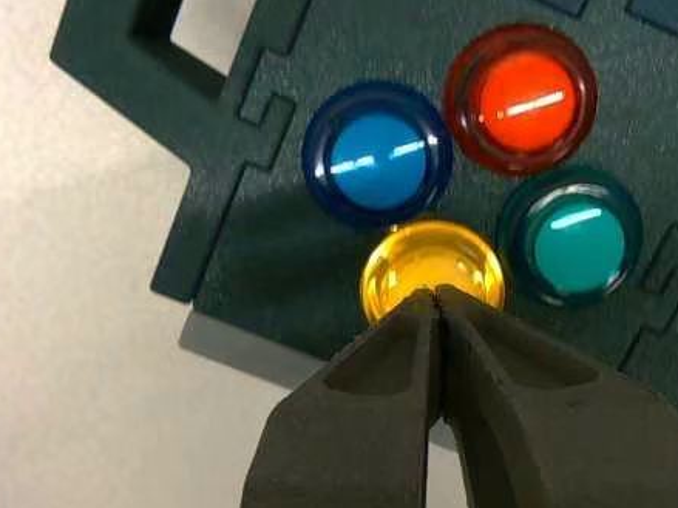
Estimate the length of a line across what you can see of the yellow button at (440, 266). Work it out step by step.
Physical size ≈ 3.2 cm
Endpoints: (360, 276), (499, 259)
Size in the image = √((499 − 360)² + (276 − 259)²) = 140 px
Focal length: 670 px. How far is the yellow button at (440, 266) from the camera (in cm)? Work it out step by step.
Distance from the camera = focal length × physical size ÷ size in the image = 670 × 3.2 ÷ 140 = 15.3 cm
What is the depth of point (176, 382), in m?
0.254
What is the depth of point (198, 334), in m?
0.157
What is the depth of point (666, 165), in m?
0.150
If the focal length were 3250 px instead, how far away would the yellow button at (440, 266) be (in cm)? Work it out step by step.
Distance from the camera = focal length × physical size ÷ size in the image = 3250 × 3.2 ÷ 140 = 74.3 cm
